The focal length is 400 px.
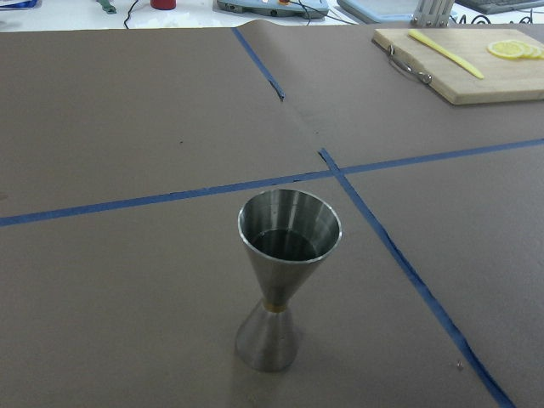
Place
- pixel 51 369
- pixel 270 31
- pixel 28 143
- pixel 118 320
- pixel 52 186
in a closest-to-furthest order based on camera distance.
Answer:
pixel 51 369
pixel 118 320
pixel 52 186
pixel 28 143
pixel 270 31

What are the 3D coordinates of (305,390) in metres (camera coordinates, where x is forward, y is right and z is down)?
(0.244, 0.020, 0.114)

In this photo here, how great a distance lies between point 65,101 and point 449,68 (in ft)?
1.724

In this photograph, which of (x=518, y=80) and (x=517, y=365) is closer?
(x=517, y=365)

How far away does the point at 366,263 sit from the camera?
0.322 metres

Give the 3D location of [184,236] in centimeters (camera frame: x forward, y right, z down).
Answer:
(32.3, -7.2, 2.5)

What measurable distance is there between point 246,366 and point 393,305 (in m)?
0.119

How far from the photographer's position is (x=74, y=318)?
0.263 meters

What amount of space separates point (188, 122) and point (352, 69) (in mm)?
284

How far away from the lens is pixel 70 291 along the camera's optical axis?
277 mm

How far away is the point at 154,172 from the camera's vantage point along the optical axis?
377 millimetres

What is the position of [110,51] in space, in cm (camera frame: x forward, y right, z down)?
(55.5, -22.7, -21.8)

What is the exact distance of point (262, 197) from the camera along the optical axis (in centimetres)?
19.6

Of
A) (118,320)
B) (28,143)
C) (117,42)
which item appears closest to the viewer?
(118,320)

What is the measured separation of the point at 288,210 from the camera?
0.667 feet

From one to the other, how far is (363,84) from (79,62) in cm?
38.6

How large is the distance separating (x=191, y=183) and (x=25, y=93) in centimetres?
24.8

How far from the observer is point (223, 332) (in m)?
0.266

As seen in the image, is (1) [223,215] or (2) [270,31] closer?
(1) [223,215]

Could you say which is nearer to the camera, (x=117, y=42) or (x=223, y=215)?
(x=223, y=215)

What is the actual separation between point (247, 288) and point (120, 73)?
36.6 cm

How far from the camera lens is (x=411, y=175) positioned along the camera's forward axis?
0.416m

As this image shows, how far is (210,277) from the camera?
297 mm
